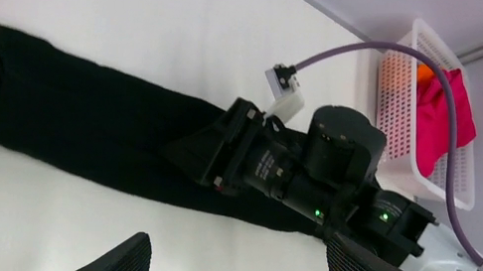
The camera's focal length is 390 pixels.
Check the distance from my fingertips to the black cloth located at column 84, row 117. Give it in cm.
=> The gap from the gripper tips to the black cloth is around 34.2 centimetres.
